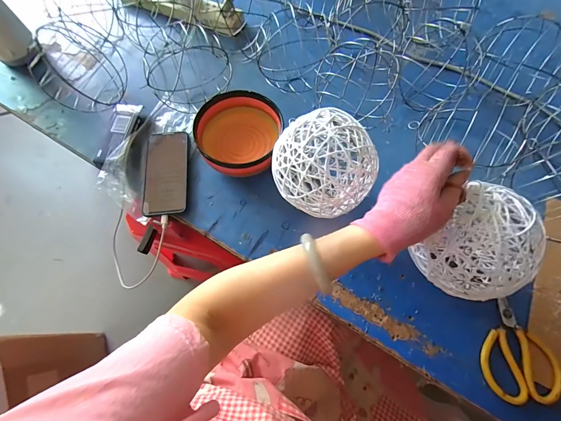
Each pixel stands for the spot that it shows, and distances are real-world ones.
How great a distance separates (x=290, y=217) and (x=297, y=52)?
1.259ft

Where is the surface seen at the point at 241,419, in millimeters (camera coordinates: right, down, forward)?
(-53, 282, 395)

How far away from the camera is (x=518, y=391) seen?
0.40 m

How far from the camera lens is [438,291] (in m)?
0.45

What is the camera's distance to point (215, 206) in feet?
1.67

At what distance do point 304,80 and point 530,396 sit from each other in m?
0.64

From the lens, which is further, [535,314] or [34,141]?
[34,141]

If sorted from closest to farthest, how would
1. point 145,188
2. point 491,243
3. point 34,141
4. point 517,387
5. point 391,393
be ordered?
point 491,243
point 517,387
point 145,188
point 391,393
point 34,141

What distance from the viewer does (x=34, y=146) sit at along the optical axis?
4.318ft

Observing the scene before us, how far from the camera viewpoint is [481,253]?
1.100 ft

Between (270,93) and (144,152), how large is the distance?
0.28 meters

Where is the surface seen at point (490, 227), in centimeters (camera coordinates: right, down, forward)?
(23.8, 1.9, 33.0)

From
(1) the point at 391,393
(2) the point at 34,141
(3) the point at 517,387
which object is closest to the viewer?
(3) the point at 517,387

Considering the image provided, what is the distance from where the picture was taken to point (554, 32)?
523mm

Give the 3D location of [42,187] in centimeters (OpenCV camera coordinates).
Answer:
(-103.0, -10.2, 126.5)

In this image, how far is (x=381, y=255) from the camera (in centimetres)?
30.9

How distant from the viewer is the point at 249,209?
1.663 ft

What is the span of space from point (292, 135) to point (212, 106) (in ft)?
0.60

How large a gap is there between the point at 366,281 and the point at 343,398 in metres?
0.26

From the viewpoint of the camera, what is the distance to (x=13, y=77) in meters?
0.67

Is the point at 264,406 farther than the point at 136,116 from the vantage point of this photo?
No

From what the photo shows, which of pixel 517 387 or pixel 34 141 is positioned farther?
pixel 34 141

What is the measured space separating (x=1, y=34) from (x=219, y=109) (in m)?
0.57
